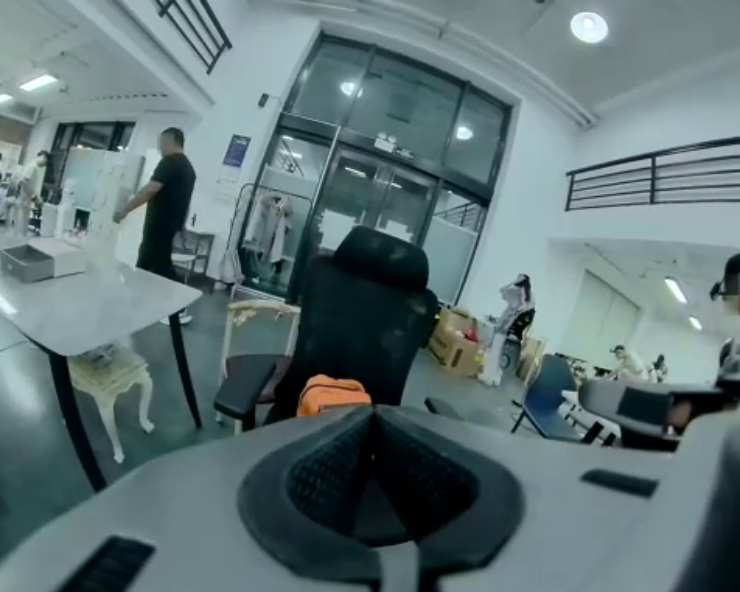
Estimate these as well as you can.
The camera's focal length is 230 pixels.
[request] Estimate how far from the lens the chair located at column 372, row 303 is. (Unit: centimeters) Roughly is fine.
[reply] The depth of the chair located at column 372, row 303 is 85 cm.
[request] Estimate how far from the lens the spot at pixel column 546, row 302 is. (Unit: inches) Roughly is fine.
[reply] From where the picture was taken, the spot at pixel column 546, row 302 is about 142 in away.
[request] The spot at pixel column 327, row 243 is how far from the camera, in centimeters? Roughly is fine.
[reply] The range from the camera to the spot at pixel column 327, row 243 is 334 cm.
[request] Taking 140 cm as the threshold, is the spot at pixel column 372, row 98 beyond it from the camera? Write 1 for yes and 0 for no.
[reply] 1
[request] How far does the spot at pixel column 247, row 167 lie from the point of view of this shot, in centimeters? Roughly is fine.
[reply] The spot at pixel column 247, row 167 sits 275 cm from the camera.
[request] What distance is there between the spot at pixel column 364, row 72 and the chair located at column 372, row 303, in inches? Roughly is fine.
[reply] The distance of the spot at pixel column 364, row 72 from the chair located at column 372, row 303 is about 165 in.
